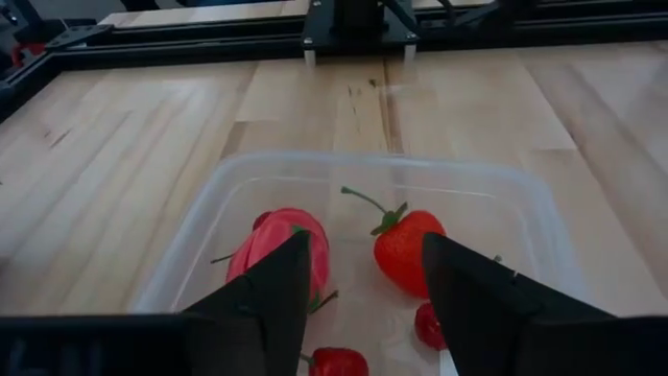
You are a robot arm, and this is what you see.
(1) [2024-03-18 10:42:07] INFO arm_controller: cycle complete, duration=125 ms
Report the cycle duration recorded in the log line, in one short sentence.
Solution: The cycle duration was 125 ms.
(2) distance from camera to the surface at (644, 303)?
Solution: 17.2 centimetres
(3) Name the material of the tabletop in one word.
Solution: Wood
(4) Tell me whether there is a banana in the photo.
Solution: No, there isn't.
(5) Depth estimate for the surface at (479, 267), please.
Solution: 7.8 centimetres
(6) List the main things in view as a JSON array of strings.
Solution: ["clear plastic container", "strawberry", "pink fruit-like object", "small red fruits", "black gripper fingers", "wooden table", "black metal rails"]
